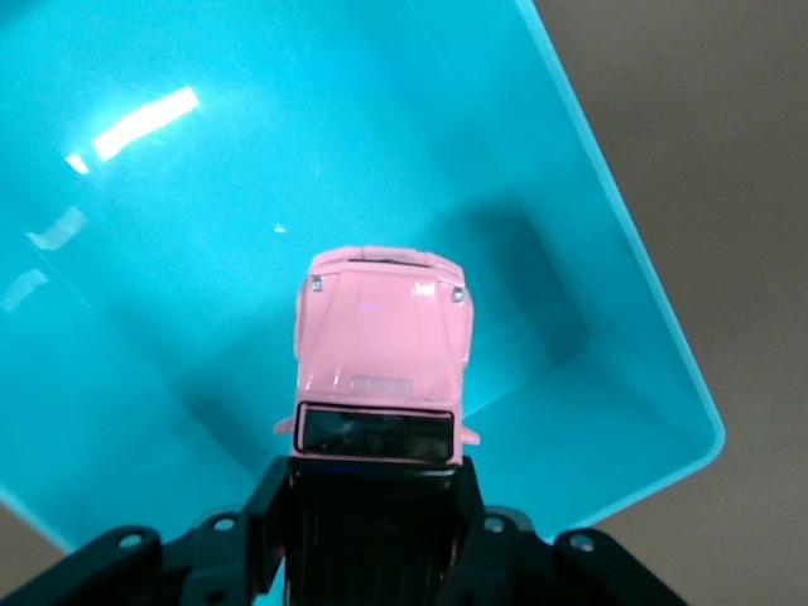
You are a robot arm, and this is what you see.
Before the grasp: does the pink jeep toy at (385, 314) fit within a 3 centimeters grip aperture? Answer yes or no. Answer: No
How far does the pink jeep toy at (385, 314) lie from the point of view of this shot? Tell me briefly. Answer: From the lens, the pink jeep toy at (385, 314) is about 14.2 centimeters away.
